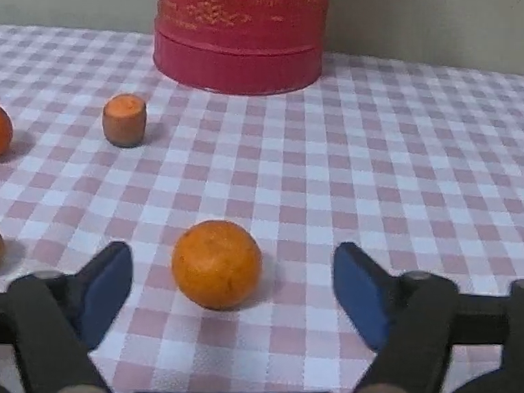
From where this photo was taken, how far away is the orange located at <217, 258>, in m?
0.207 m.
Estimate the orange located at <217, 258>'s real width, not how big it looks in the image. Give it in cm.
3.8 cm.
